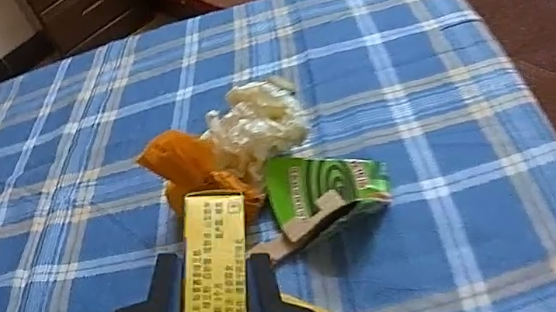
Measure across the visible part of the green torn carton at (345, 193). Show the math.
Real size: about 6.7 cm
Edge pixels: (267, 206), (391, 187)
Apparent size = sqrt((391 - 267)^2 + (206 - 187)^2) = 125 px
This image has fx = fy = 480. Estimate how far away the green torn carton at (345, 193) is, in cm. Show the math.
Distance = focal length * real size / apparent size = 480 * 6.7 / 125 = 25.7 cm
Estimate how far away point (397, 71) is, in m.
0.31
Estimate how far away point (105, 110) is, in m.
0.41
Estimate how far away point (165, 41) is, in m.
0.46
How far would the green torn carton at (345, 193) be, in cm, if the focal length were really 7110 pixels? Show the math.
Distance = focal length * real size / apparent size = 7110 * 6.7 / 125 = 381.1 cm
